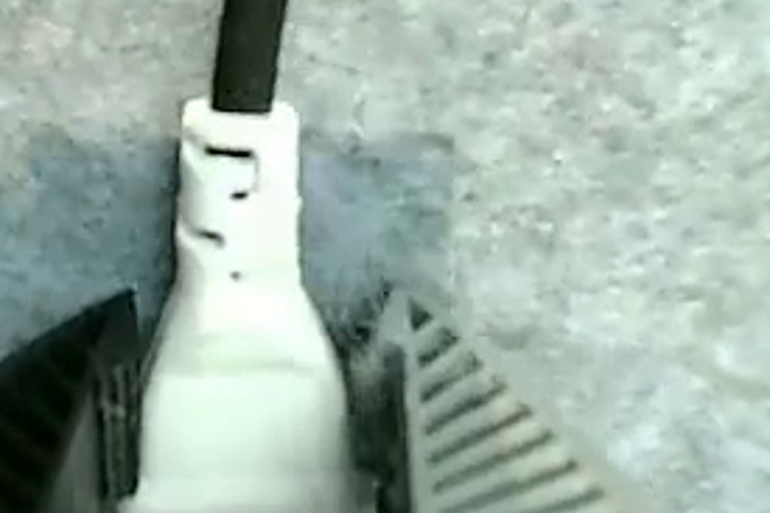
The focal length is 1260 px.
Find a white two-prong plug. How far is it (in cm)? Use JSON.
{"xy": [245, 396], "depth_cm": 11.3}
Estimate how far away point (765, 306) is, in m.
0.11
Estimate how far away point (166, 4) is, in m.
0.10
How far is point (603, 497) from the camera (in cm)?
9.5
